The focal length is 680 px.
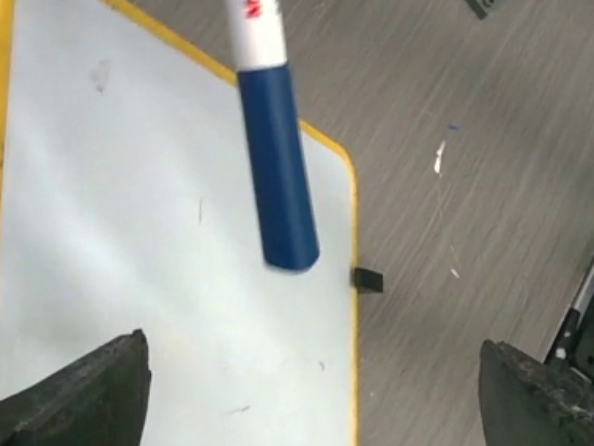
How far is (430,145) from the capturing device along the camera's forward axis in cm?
52.1

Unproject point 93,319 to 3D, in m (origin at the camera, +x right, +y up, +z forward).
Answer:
(-0.069, -0.033, 0.233)

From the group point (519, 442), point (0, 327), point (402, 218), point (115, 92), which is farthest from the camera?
point (402, 218)

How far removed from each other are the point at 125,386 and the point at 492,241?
1.399ft

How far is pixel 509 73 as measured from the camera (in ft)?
1.83

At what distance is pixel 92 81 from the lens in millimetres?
244

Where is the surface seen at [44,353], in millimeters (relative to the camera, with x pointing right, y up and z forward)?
(-78, -41, 212)

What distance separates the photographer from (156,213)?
268mm

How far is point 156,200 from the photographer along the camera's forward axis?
269 millimetres

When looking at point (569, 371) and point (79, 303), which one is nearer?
point (79, 303)

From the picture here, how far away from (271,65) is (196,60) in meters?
0.18

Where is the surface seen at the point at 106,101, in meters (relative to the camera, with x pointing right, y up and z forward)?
(-0.068, 0.043, 0.250)

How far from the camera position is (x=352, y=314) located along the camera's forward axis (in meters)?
0.43

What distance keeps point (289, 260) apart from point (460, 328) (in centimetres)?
37.7

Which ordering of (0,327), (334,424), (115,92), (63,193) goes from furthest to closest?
(334,424) > (115,92) > (63,193) > (0,327)

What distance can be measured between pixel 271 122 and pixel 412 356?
0.37m

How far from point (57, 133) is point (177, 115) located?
0.219 feet

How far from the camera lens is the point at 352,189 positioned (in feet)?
1.47

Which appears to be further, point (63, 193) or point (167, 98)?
point (167, 98)

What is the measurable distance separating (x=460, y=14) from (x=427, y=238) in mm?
192

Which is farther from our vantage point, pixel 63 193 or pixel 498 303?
pixel 498 303

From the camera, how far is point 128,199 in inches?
10.02

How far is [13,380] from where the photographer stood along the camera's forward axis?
201mm
